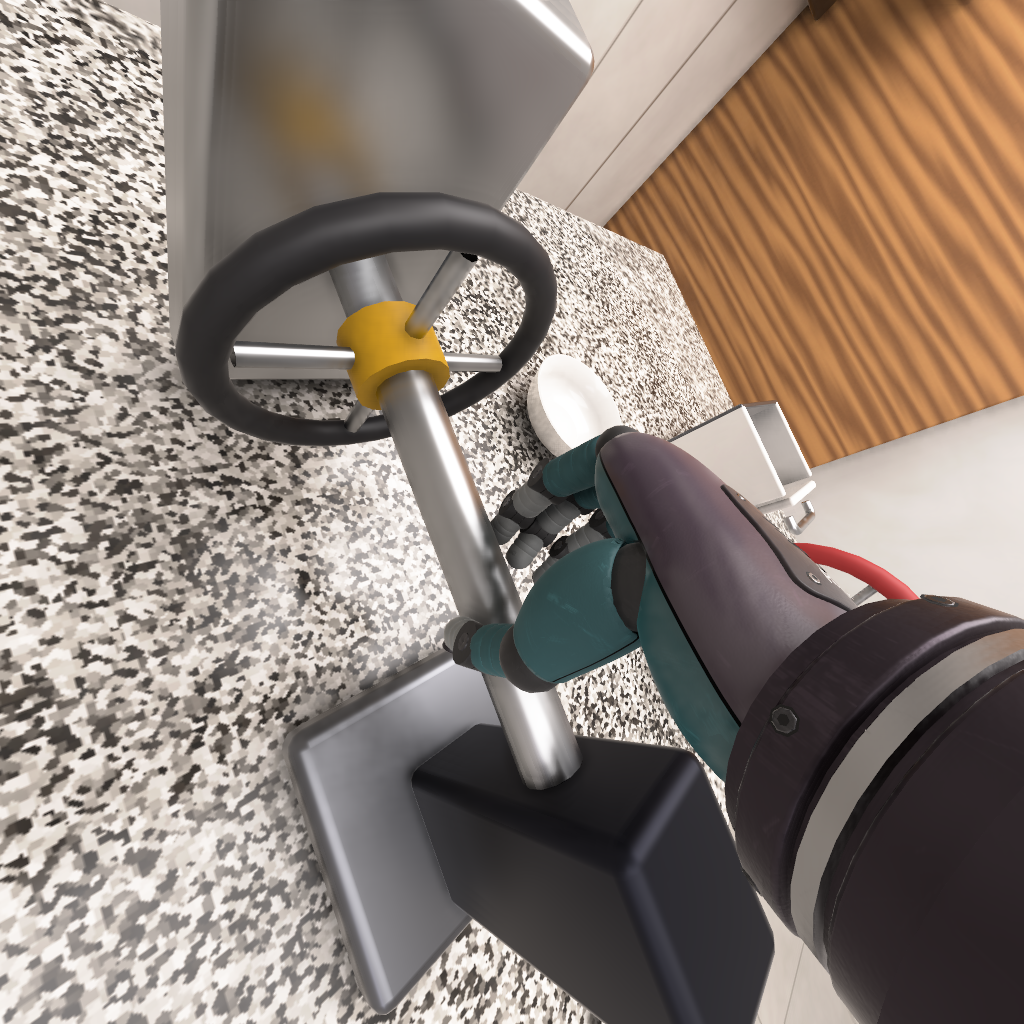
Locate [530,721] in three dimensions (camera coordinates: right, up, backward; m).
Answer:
(0.008, -0.090, -0.174)

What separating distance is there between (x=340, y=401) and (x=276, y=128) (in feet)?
0.67

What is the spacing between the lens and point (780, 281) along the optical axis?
1.48m

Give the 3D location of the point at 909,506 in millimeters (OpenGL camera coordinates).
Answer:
(1469, 20, -1501)

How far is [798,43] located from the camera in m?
1.32

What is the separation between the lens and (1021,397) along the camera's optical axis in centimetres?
126.6

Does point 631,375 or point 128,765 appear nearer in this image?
point 128,765

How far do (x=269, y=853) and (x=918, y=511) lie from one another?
2.06 m

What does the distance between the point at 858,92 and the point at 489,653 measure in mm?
2043

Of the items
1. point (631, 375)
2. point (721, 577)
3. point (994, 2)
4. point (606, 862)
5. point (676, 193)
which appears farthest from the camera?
point (676, 193)

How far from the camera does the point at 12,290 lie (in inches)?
9.15

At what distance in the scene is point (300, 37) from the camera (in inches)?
4.96

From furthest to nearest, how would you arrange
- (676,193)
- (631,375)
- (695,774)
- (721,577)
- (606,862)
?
(676,193) → (631,375) → (695,774) → (606,862) → (721,577)

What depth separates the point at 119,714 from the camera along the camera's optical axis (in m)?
0.21

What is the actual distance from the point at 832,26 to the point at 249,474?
6.966 feet

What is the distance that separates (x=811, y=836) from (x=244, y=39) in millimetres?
228

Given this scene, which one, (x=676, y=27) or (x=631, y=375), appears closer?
(x=631, y=375)

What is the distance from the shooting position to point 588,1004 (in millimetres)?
153

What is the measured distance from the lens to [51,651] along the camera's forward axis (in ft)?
0.65

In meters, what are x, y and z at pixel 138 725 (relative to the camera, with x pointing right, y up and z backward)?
(-0.192, -0.110, -0.208)

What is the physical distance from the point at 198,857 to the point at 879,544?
2.11 m

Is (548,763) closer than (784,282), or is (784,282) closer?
(548,763)

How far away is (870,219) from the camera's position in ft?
4.23
